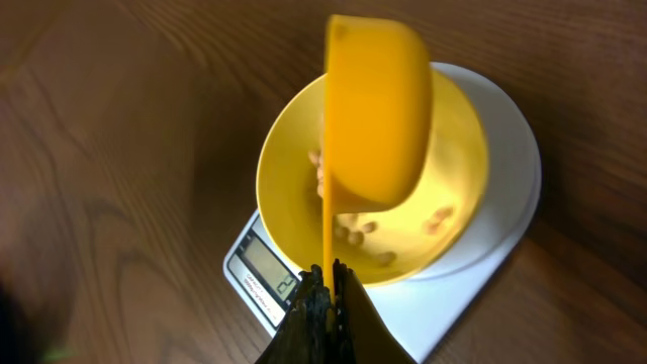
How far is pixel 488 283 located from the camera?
0.193 m

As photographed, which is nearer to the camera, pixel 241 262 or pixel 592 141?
pixel 592 141

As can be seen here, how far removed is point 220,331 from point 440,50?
0.928ft

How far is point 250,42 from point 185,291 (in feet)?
0.862

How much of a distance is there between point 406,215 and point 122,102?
418 mm

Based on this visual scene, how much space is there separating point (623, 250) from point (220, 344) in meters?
0.269

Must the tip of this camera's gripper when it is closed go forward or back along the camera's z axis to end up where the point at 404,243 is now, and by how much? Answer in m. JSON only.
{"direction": "forward", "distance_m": 0.086}

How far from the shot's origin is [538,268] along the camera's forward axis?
18.6 cm

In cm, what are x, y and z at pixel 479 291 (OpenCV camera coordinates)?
(9.5, 6.6, 19.4)

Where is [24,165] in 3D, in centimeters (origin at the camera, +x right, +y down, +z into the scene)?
(-45.4, -2.3, 49.9)

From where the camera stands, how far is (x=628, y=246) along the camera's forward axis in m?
0.173

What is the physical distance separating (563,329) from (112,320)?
364 millimetres

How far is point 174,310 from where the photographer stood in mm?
286

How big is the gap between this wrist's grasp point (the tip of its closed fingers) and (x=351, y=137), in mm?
48

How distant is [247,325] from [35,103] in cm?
57.6

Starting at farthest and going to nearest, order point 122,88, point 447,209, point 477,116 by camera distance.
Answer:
point 122,88, point 447,209, point 477,116

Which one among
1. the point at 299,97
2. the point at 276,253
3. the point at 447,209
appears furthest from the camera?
the point at 276,253

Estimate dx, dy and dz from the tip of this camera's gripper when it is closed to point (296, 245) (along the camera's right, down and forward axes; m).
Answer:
(-0.012, -0.001, 0.079)

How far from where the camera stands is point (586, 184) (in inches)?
7.43

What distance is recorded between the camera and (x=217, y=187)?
1.021 ft

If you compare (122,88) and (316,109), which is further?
(122,88)

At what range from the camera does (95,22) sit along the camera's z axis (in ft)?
1.827

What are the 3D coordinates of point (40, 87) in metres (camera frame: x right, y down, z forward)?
(-0.487, -0.162, 0.567)

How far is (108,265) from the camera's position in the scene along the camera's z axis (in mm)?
342

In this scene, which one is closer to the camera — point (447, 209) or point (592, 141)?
point (447, 209)

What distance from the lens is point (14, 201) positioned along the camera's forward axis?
47.5cm

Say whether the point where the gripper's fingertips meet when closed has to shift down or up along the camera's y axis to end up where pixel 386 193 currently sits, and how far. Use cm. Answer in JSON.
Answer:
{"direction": "up", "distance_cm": 3.1}
